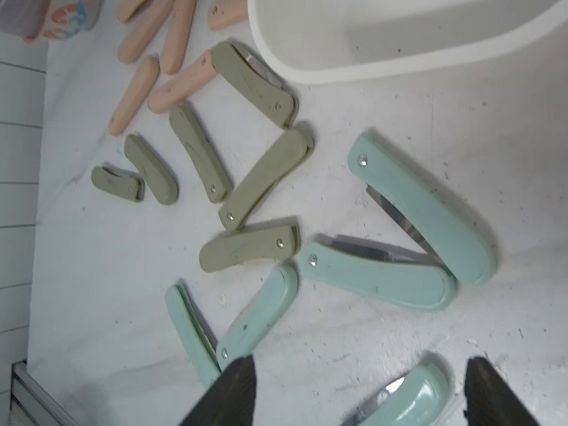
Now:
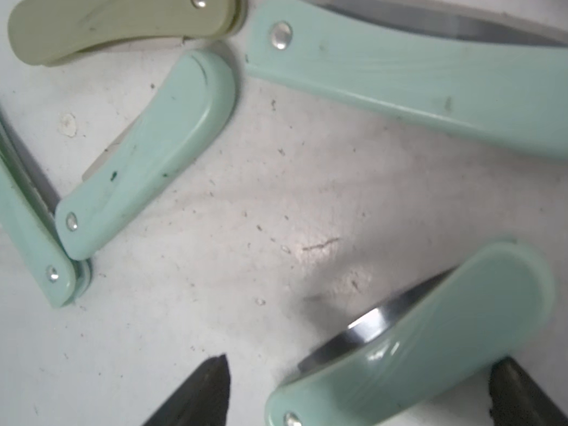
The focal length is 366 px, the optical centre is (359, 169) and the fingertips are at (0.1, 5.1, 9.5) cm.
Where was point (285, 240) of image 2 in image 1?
[324, 356]
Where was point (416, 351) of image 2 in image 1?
[387, 416]
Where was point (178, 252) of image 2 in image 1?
[275, 367]
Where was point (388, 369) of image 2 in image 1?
out of view
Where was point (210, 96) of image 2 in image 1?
[286, 285]
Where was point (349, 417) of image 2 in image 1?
out of view
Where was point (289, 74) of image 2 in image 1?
[317, 276]
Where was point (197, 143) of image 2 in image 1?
[282, 308]
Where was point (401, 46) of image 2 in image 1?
[358, 264]
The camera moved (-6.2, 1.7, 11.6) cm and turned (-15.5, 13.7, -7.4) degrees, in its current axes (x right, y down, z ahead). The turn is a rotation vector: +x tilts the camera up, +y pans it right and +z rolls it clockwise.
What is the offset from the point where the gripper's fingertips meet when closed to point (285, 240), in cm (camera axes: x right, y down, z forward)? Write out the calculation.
In image 1: (324, 356)
Lens distortion: small
Without the rotation = (324, 356) rotated by (15.5, -13.7, 7.4) degrees = (222, 239)
Disparity in x = 222 − 285 = -63 px
Pixels from centre = 222 − 359 = -137 px
Depth = (focal length × move right − pixels from centre × move ahead) ÷ disparity = (366 × (-6.2) − (-137) × 11.6) ÷ (-63) = (-2269.2 − (-1589.2)) ÷ (-63) = -680 ÷ (-63) = 10.8 cm
Right of the camera = (x − centre x) × depth ÷ focal length = (285 − 359) × 10.8 ÷ 366 = -2.2 cm
Down from the camera = (y − centre y) × depth ÷ focal length = (240 − 169) × 10.8 ÷ 366 = 2.1 cm
From the fingertips = (right, down, depth) − fingertips = (-2.2, 2.1, 10.8) − (0.1, 5.1, 9.5) = (-2.3, -3.0, 1.3) cm
Between the fingers? no
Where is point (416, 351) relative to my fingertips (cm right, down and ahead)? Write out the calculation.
In image 1: (387, 416)
Lens distortion: small
Without the rotation = (387, 416) rotated by (15.5, -13.7, 7.4) degrees = (278, 291)
Disparity in x = 278 − 416 = -138 px
Pixels from centre = 278 − 359 = -81 px
Depth = (focal length × move right − pixels from centre × move ahead) ÷ disparity = (366 × (-6.2) − (-81) × 11.6) ÷ (-138) = (-2269.2 − (-939.6)) ÷ (-138) = -1329.6 ÷ (-138) = 9.6 cm
Right of the camera ≈ 1.5 cm
Down from the camera ≈ 4.5 cm
From the fingertips = (right, down, depth) − fingertips = (1.5, 4.5, 9.6) − (0.1, 5.1, 9.5) = (1.4, -0.6, 0.1) cm
Between the fingers? yes
